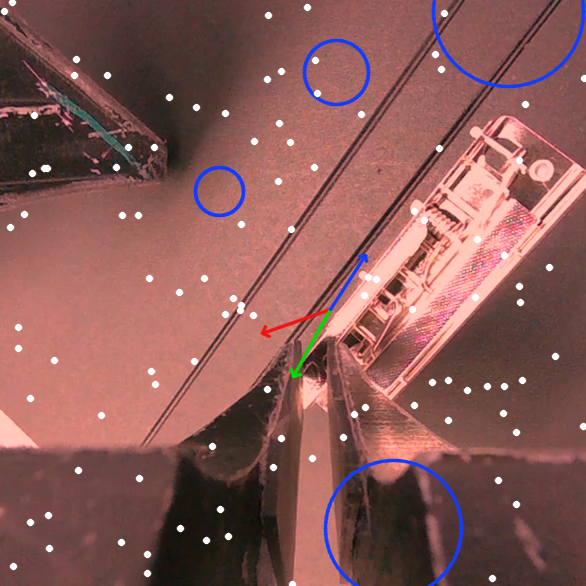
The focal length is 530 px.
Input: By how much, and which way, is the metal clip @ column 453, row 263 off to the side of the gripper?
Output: For the fingers to line up with the metal clip @ column 453, row 263, the hand should shift 1.5 inches right.
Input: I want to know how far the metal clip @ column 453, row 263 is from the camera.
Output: The z-distance from the camera to the metal clip @ column 453, row 263 is 5.7 inches.
